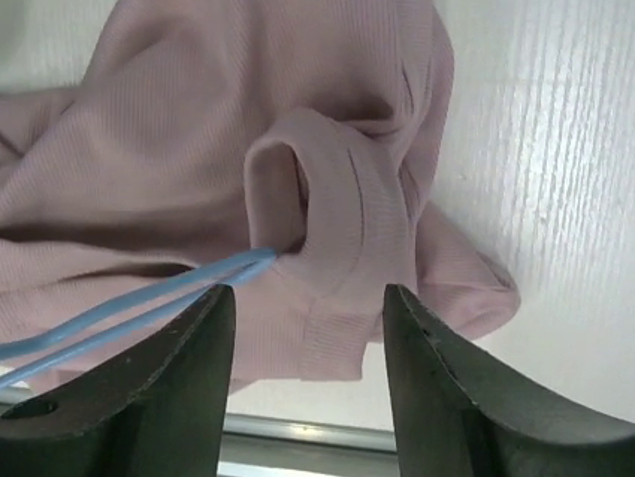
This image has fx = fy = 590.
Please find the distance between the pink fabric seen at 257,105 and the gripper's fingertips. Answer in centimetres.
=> 8.3
